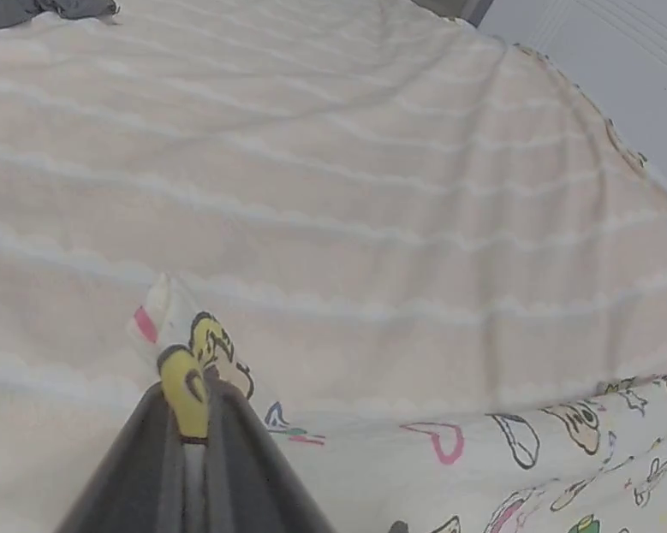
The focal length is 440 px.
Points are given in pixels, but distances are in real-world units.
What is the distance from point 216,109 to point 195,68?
0.077 m

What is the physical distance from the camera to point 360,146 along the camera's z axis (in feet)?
1.514

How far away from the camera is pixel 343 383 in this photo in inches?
10.99

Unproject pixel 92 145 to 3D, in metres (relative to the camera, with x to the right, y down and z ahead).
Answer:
(-0.177, -0.087, 0.287)

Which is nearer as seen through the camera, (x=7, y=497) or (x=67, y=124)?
(x=7, y=497)

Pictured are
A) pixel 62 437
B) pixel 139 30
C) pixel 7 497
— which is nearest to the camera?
pixel 7 497

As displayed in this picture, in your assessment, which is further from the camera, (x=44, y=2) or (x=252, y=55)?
(x=252, y=55)

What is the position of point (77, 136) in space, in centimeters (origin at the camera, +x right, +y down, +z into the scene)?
(-19.0, -9.4, 28.5)

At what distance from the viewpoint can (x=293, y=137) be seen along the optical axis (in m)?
0.417

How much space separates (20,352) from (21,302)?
0.029 metres

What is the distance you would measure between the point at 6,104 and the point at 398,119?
1.431 ft

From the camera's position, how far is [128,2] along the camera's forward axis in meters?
0.459

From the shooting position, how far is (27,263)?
21.1 centimetres

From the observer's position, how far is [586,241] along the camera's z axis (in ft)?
1.599

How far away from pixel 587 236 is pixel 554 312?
0.125m

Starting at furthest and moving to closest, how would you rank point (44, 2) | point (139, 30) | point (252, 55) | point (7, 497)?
point (252, 55) > point (139, 30) > point (44, 2) > point (7, 497)

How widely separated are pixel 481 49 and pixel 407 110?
0.267 meters

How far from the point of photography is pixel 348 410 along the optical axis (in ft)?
0.885

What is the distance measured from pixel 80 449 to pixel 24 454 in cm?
2.5

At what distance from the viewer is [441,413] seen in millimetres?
301

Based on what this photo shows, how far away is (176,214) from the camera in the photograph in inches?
11.45

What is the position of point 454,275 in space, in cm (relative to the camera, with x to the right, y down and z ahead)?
(10.2, 1.0, 39.3)

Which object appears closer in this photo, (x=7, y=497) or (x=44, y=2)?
(x=7, y=497)
